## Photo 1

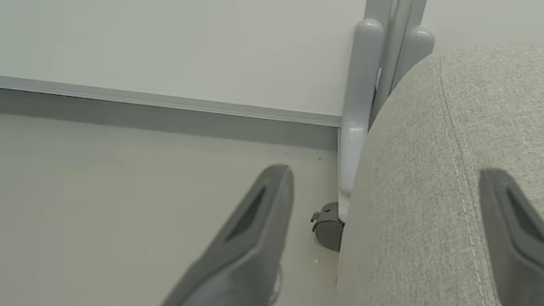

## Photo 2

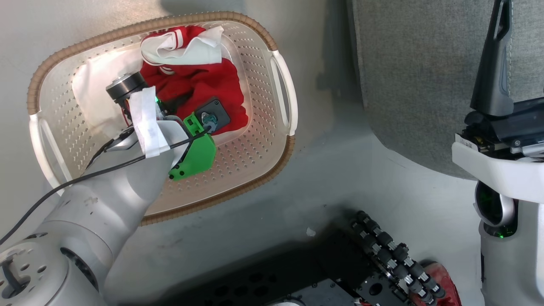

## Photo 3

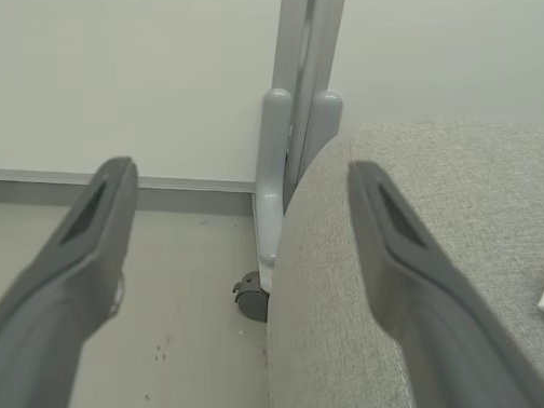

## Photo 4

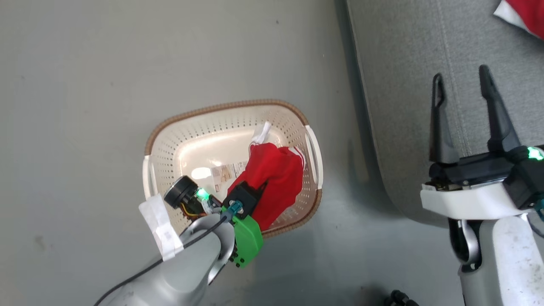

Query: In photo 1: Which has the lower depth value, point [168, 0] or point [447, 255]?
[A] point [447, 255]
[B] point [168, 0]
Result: A
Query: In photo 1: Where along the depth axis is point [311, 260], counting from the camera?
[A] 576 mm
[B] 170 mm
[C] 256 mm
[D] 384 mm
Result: A
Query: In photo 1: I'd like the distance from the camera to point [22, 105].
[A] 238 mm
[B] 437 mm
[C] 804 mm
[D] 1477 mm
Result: C
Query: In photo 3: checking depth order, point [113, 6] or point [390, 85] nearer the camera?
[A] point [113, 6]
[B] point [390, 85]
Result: A
